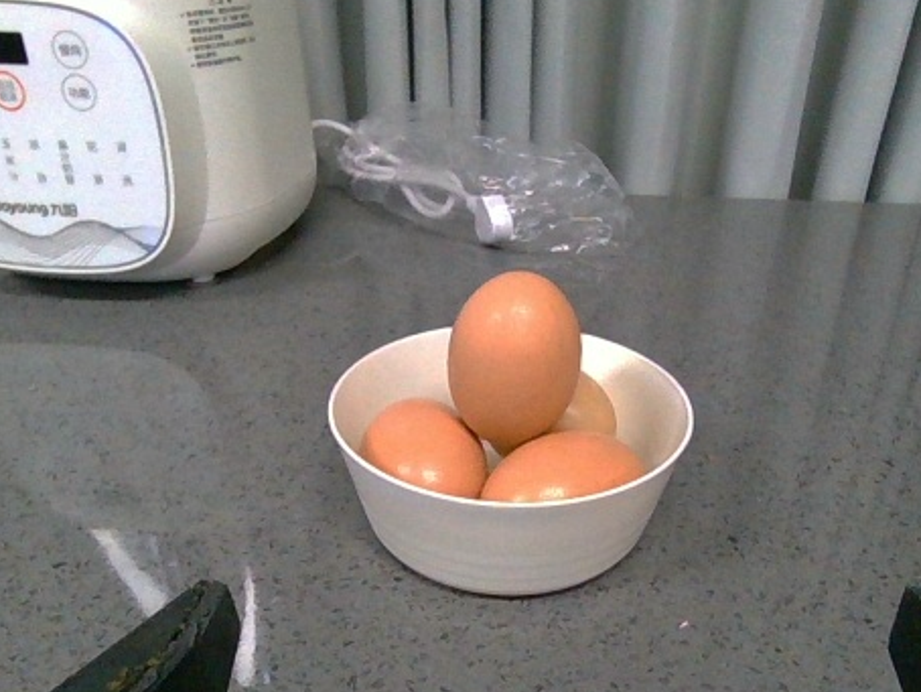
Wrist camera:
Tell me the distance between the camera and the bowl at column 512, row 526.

226 millimetres

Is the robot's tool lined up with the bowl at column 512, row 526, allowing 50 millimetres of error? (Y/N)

N

